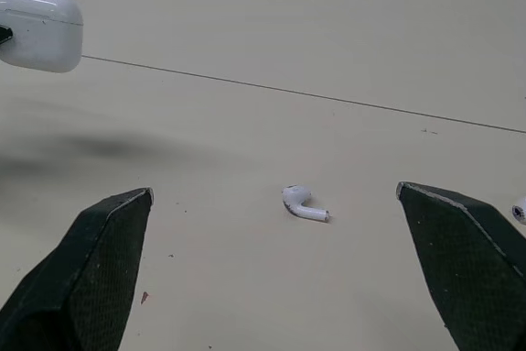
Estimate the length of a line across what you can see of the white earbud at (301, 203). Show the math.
Physical span ≈ 2.4 cm
Edges: (287, 187), (315, 219)
Span in the image = √((315 − 287)² + (219 − 187)²) = 43 px
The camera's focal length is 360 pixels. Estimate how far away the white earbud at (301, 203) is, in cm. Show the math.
Depth = focal length × physical span / span in the image = 360 × 2.4 / 43 = 20.1 cm
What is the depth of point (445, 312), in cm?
8.0
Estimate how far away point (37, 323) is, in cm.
5.6
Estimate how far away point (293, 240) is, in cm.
18.5
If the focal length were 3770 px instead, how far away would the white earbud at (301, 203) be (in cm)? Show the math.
Depth = focal length × physical span / span in the image = 3770 × 2.4 / 43 = 210.4 cm
